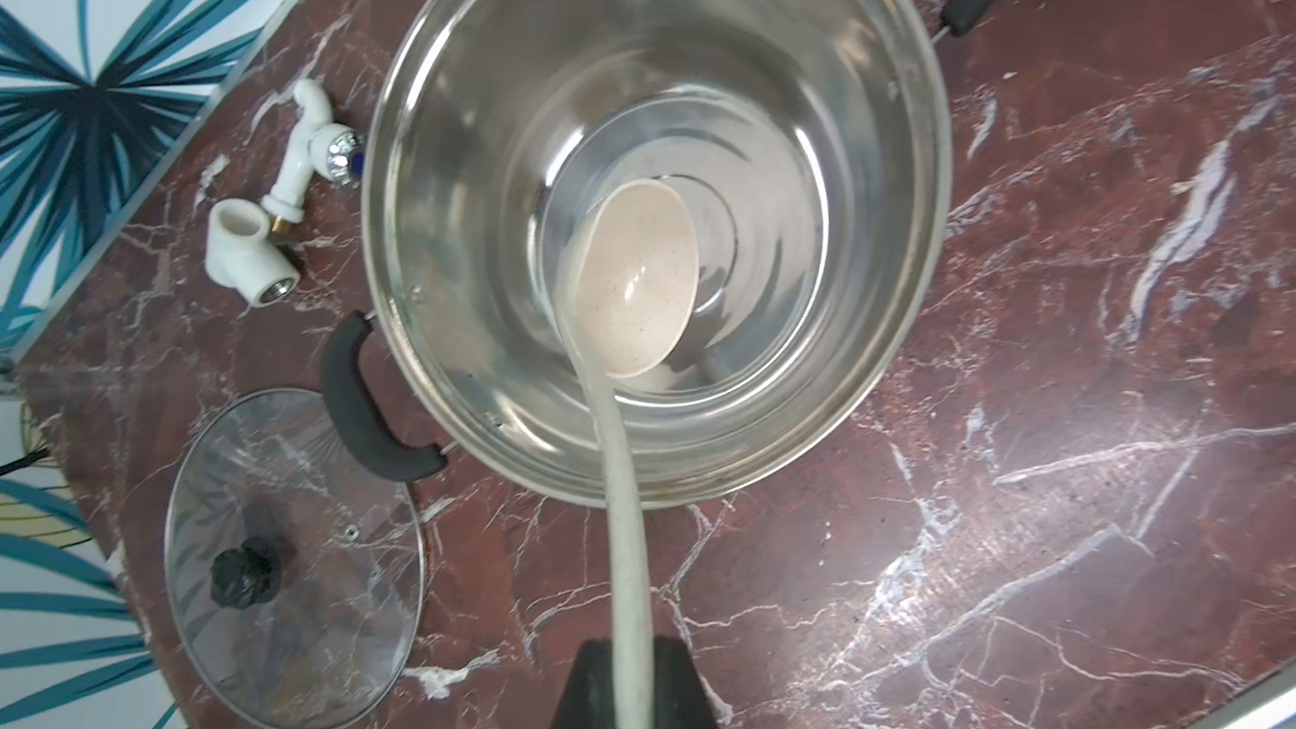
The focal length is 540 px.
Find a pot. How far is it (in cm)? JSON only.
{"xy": [676, 30], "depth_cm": 29.2}
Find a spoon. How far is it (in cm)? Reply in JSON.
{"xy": [623, 298], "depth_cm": 26.0}
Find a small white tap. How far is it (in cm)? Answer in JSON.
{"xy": [324, 144], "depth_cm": 37.5}
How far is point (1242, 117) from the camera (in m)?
0.273
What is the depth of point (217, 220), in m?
0.370
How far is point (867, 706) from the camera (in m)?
0.312
